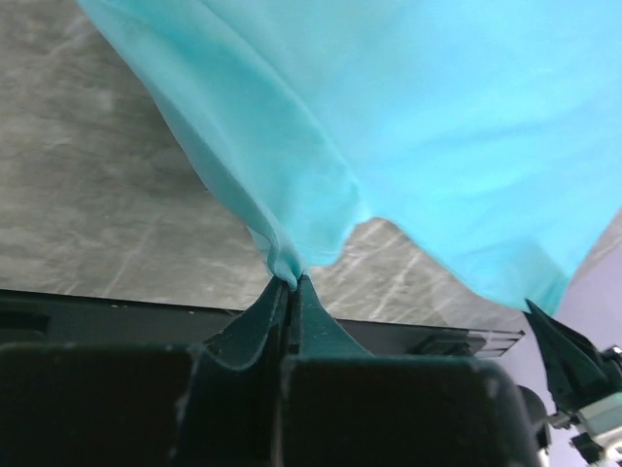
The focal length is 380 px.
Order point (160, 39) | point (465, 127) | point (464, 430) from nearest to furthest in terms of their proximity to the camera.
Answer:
point (464, 430)
point (160, 39)
point (465, 127)

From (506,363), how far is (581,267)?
25.5 cm

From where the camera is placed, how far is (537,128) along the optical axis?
281 millimetres

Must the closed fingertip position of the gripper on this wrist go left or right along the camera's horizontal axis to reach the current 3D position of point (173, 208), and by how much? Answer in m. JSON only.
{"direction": "left", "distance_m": 0.061}

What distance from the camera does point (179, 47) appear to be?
13.9 centimetres

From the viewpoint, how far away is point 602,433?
0.29m

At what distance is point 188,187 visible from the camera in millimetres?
181

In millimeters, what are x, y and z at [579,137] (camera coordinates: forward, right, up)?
(319, 229, 83)

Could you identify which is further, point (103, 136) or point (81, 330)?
point (81, 330)

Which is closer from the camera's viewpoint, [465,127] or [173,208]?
[173,208]

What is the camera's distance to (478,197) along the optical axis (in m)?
0.30

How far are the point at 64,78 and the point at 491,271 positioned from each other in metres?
0.41

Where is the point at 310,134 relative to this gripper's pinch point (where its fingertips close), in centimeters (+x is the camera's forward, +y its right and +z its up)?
(3.9, 0.6, 6.8)

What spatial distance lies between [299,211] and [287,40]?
0.292ft

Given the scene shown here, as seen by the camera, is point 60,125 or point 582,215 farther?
point 582,215

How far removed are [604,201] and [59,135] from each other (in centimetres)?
53.9

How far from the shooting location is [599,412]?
1.007 feet

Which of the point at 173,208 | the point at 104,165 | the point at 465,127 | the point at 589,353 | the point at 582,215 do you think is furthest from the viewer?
the point at 582,215

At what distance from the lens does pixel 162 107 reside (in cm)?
15.1

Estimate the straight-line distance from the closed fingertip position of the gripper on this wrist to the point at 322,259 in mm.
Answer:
95

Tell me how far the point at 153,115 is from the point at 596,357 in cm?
45.3

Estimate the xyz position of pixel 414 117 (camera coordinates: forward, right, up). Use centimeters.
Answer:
(21.2, 5.9, 6.6)

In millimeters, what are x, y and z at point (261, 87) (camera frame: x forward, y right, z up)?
(162, -20, 64)

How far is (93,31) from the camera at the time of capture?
125 millimetres

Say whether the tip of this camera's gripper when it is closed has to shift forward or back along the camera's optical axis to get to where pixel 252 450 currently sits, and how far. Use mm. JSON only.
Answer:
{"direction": "back", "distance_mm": 84}

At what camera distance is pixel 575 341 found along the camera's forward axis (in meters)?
0.41

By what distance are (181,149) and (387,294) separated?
243 millimetres
